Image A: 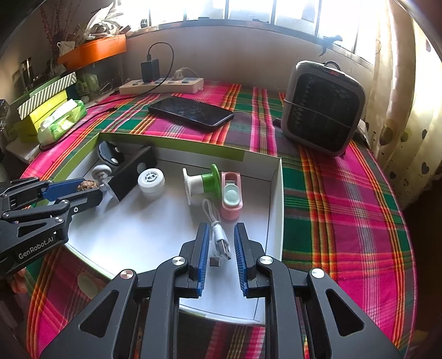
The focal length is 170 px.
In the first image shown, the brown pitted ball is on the left.
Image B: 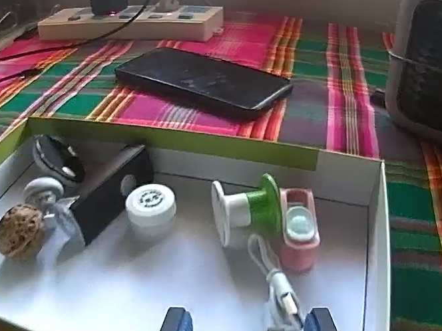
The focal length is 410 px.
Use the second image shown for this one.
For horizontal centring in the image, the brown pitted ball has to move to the right.
